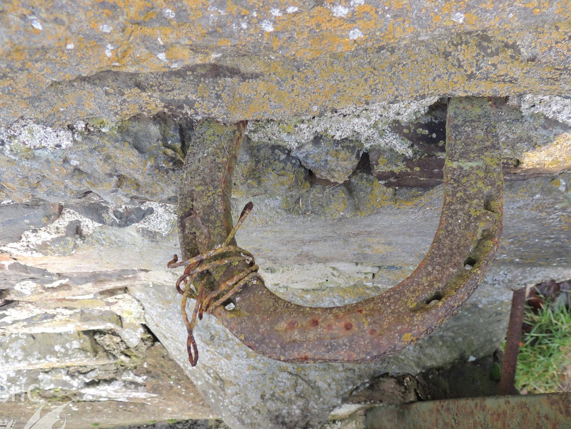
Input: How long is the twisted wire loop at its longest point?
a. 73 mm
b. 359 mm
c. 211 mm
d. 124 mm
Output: a.
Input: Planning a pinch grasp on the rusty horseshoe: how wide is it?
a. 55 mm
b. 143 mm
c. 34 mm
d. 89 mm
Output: b.
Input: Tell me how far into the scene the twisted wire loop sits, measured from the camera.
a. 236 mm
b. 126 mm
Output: a.
